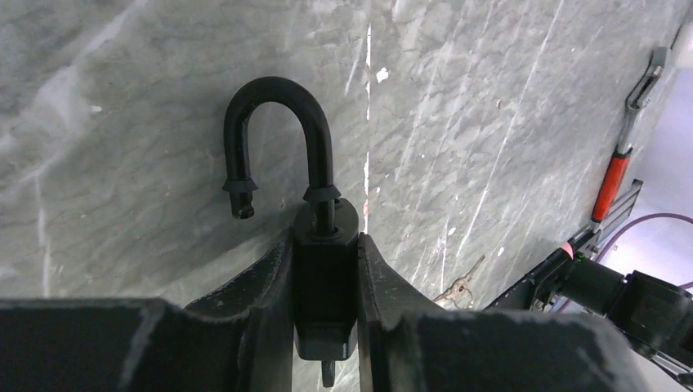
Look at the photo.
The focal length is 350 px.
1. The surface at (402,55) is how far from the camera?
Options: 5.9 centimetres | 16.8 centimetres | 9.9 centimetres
16.8 centimetres
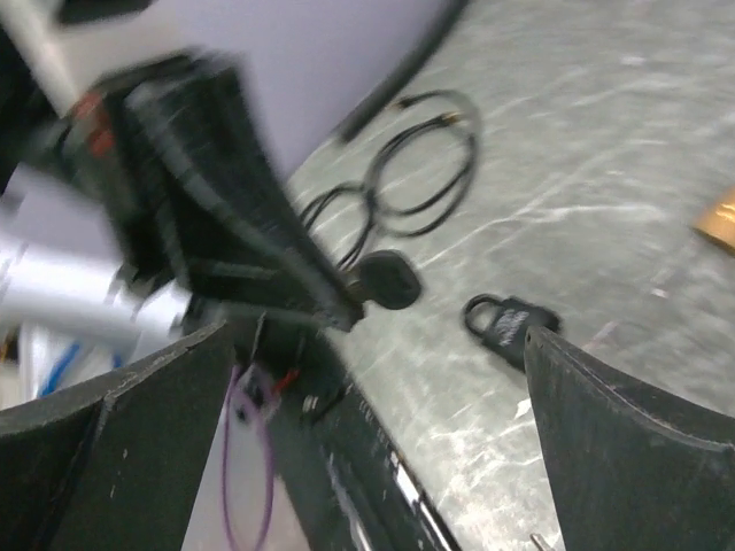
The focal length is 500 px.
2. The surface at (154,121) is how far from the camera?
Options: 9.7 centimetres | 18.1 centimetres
18.1 centimetres
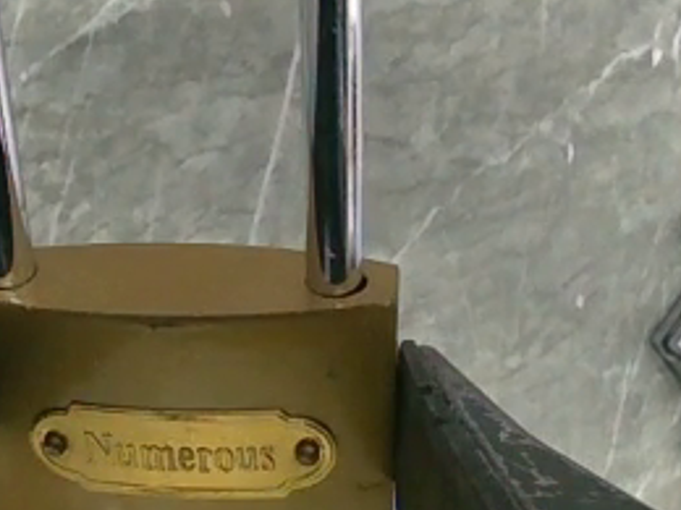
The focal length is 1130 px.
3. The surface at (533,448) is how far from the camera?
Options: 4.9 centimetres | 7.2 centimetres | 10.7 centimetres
10.7 centimetres
